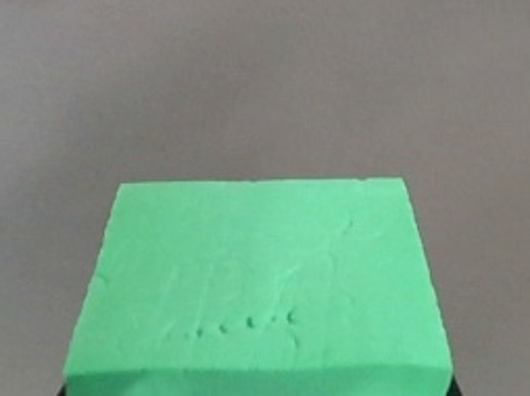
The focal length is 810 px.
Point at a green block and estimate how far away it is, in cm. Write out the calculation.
Position in the image: (259, 363)
Edges: (67, 381), (449, 381)
Span in pixels = 449 - 67 = 382 px
Actual span ≈ 5.9 cm
Distance from the camera = focal length * actual span / span in pixels = 810 * 5.9 / 382 = 12.5 cm
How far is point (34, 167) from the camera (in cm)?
34.2
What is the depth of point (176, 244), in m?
0.155
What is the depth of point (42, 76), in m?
0.330
